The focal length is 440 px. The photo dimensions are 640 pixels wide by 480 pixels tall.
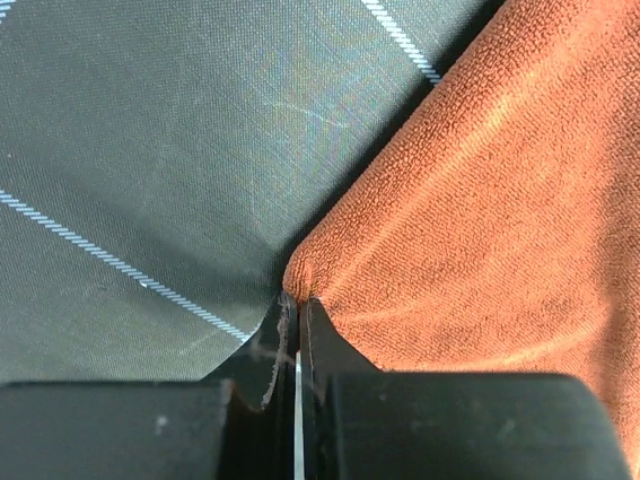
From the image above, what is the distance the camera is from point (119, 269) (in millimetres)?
136

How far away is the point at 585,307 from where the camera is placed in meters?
0.175

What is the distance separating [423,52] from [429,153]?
0.029 m

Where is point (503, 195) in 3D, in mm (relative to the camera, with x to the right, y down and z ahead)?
(61, -14, 148)

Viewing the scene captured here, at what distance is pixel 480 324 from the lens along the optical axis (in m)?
0.170

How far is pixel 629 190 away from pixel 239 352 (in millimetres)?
142

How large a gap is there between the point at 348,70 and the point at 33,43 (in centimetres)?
8.1

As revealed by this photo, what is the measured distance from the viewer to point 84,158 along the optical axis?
12.0 centimetres

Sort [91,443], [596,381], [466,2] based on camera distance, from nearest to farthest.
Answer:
1. [91,443]
2. [466,2]
3. [596,381]

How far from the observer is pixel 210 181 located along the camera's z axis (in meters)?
0.131

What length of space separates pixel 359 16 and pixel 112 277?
10.6cm

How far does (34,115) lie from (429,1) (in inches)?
4.37

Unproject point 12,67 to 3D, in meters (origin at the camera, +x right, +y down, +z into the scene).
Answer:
(-0.076, -0.043, 0.107)

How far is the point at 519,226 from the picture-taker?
155 millimetres

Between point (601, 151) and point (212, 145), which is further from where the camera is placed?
point (601, 151)

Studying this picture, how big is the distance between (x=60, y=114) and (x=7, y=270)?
0.050 meters

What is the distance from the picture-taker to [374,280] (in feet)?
0.494

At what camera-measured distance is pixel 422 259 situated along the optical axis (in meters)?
0.151

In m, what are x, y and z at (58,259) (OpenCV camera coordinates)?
(-0.079, 0.006, 0.130)

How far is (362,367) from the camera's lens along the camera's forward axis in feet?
0.279

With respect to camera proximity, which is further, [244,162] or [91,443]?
[244,162]

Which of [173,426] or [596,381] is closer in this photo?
[173,426]

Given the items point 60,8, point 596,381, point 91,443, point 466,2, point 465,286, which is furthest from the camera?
point 596,381
